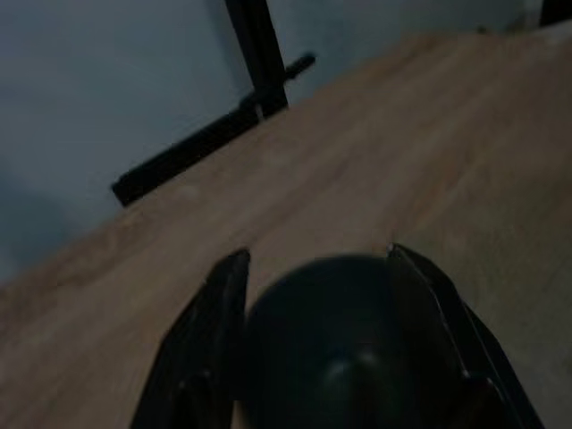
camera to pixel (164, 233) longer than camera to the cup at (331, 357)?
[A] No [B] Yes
[B] Yes
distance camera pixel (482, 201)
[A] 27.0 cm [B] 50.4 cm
[A] 27.0 cm
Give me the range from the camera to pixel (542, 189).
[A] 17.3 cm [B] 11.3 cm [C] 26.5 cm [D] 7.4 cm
[C] 26.5 cm
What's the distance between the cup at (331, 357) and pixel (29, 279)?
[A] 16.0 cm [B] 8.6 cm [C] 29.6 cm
[C] 29.6 cm
